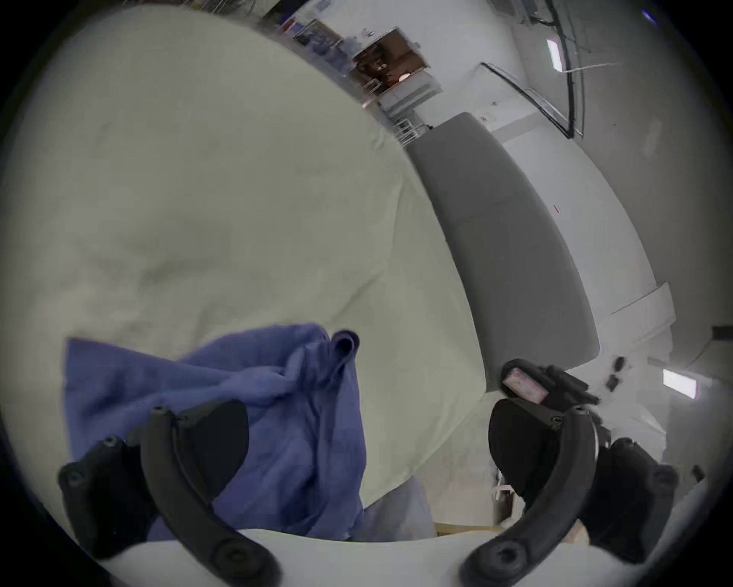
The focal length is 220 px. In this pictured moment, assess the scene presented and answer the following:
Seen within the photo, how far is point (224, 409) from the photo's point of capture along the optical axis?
79 millimetres

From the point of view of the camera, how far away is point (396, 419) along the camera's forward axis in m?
0.30

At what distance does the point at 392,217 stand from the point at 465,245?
490 millimetres

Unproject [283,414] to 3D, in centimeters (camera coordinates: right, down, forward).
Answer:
(-7.9, 11.4, 17.6)

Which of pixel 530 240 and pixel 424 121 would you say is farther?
pixel 424 121

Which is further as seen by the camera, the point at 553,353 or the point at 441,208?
the point at 441,208

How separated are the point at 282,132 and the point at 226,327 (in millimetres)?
420

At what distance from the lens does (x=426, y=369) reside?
0.41m

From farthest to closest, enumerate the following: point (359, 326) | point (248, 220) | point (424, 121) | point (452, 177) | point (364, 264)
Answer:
1. point (424, 121)
2. point (452, 177)
3. point (364, 264)
4. point (359, 326)
5. point (248, 220)

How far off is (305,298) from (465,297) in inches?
29.77

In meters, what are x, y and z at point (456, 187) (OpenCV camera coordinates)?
(0.456, -0.544, 0.959)

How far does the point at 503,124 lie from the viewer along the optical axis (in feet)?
15.67

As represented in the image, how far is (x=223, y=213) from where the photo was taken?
0.703 ft

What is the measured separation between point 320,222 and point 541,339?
2.802 feet

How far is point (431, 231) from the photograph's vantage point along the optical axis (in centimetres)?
84.0

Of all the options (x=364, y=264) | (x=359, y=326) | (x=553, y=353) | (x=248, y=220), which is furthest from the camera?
(x=553, y=353)

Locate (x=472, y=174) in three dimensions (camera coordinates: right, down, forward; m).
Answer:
(0.529, -0.599, 0.898)

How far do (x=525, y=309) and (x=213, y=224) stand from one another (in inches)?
37.36

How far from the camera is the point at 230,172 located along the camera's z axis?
0.771 feet

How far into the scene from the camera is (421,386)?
37.8cm

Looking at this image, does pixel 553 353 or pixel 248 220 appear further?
pixel 553 353

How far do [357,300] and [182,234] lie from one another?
258mm

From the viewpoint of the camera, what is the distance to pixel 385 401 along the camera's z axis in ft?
0.98
